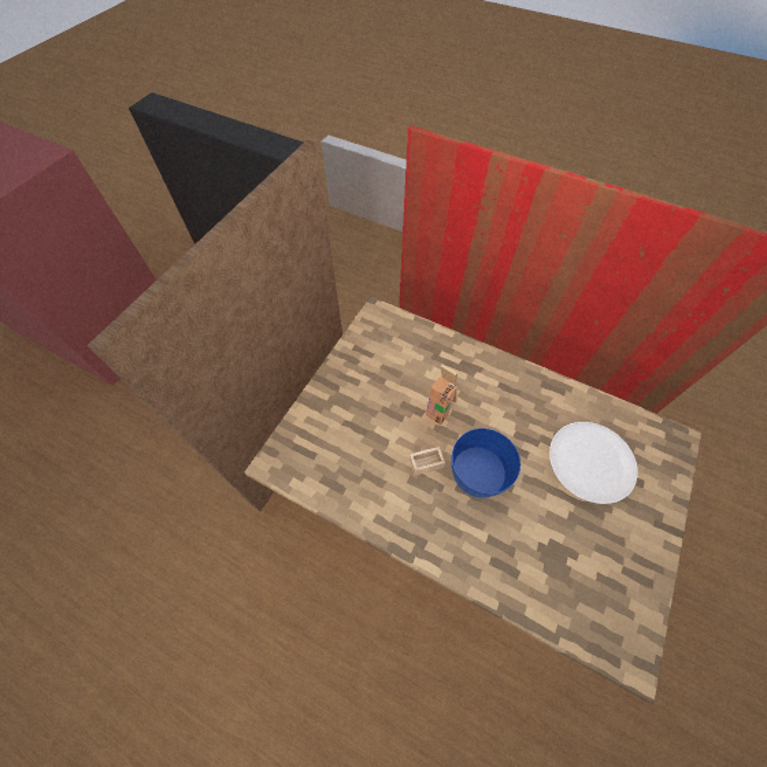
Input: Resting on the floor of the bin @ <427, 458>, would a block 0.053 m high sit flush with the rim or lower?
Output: no
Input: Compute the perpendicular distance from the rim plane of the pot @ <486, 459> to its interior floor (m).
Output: 0.087 m
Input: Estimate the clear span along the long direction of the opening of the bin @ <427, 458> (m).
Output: 0.065 m
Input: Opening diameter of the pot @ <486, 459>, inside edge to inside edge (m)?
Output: 0.158 m
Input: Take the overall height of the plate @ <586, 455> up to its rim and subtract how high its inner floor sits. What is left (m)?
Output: 0.020 m
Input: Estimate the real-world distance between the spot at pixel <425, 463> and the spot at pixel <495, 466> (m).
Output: 0.178 m
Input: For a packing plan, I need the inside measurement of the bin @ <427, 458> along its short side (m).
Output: 0.033 m
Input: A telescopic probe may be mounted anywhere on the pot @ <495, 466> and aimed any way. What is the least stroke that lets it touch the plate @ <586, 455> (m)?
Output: 0.107 m
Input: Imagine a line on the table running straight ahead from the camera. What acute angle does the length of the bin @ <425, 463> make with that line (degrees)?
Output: 75°
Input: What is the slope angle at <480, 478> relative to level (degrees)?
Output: 0°
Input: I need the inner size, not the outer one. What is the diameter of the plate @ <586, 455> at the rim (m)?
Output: 0.211 m
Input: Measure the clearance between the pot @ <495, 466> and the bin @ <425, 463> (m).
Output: 0.015 m
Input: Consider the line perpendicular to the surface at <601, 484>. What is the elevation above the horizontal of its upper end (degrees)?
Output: 90°
